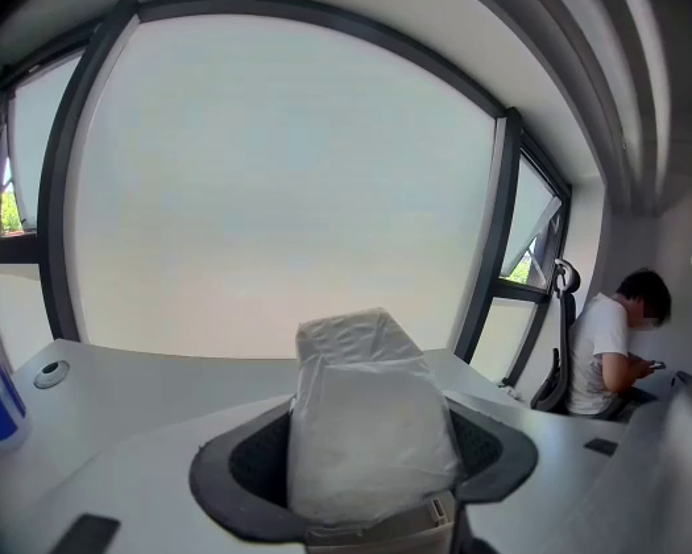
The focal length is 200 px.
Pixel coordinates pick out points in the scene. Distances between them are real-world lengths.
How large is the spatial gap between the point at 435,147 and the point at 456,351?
3.024 ft

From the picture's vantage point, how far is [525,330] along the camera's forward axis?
1100 millimetres

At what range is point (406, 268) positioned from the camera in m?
0.720

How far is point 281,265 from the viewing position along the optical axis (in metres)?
0.593

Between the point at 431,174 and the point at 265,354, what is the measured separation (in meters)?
0.880

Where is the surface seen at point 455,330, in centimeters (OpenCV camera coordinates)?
(54.7, 26.4, 87.9)

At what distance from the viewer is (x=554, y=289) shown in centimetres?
96.0

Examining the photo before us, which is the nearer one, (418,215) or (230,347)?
(230,347)

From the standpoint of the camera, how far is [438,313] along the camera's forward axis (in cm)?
81.7

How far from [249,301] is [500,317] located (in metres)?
1.268

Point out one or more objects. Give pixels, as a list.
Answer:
- packet [368,422]

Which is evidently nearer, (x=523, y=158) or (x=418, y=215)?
(x=418, y=215)

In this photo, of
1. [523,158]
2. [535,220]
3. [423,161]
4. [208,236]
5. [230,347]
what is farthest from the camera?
[535,220]

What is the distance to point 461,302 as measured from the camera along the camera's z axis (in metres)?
0.849

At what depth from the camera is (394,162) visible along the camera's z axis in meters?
0.627

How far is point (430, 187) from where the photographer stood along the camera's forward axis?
2.237 feet

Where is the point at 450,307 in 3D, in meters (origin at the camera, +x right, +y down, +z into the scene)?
(0.481, 0.139, 0.833)

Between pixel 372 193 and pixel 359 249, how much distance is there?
0.630 ft
